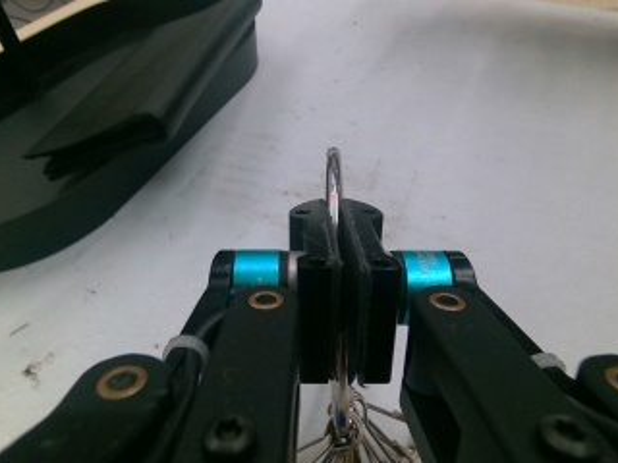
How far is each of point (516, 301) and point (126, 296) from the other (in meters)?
0.18

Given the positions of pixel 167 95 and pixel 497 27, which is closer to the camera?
pixel 167 95

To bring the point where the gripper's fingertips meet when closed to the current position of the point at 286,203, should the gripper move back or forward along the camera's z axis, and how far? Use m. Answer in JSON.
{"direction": "forward", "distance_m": 0.118}

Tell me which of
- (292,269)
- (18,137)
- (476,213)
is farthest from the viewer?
(18,137)

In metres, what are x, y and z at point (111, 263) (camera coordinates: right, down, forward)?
(-0.098, 0.016, 0.203)

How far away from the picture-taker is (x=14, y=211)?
8.81 inches

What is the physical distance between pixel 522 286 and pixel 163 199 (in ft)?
0.62

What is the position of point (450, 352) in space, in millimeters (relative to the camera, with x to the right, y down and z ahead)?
(21, 18, 62)

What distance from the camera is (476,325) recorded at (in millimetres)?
68

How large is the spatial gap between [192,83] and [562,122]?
24.5 cm

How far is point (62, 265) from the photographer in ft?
0.66

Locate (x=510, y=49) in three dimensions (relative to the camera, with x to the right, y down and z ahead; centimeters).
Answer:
(17.1, -15.5, 35.9)

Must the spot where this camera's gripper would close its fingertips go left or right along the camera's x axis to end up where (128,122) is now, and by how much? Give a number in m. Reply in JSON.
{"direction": "left", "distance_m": 0.091}

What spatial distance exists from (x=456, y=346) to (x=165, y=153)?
0.734 ft

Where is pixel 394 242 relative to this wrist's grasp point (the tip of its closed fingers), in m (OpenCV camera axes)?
(0.037, -0.001, 0.102)

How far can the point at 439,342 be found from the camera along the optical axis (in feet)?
0.21

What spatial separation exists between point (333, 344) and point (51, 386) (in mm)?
137

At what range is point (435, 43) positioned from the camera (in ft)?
1.19

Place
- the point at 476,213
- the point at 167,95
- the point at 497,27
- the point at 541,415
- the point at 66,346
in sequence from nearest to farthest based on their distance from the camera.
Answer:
the point at 541,415 → the point at 66,346 → the point at 167,95 → the point at 476,213 → the point at 497,27

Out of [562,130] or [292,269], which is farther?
[562,130]

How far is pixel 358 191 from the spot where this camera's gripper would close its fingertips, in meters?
0.13

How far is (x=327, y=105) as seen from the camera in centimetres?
29.7

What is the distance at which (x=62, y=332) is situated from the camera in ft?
0.58

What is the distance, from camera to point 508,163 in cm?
25.9

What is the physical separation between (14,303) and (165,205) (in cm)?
8.5

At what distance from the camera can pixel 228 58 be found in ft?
0.92

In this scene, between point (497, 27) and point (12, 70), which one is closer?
point (12, 70)
